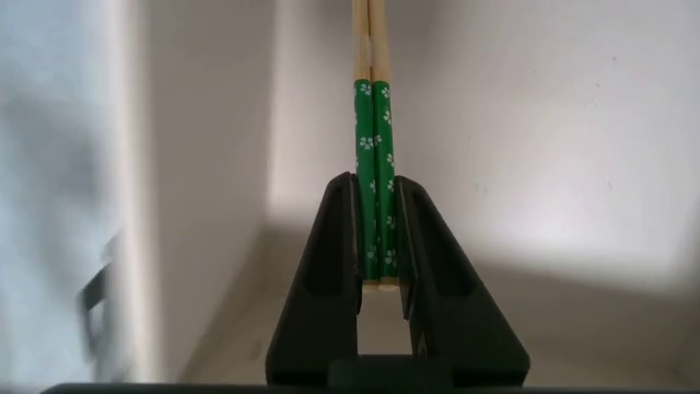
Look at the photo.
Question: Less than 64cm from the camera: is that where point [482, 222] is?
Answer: Yep

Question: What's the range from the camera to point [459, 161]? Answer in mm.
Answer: That's 256mm.

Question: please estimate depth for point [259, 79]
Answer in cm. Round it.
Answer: Approximately 23cm.

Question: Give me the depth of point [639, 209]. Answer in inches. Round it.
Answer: 10in, roughly.

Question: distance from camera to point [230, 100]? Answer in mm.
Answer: The camera is 200mm from point [230, 100].

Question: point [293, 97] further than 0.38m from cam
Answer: Nope

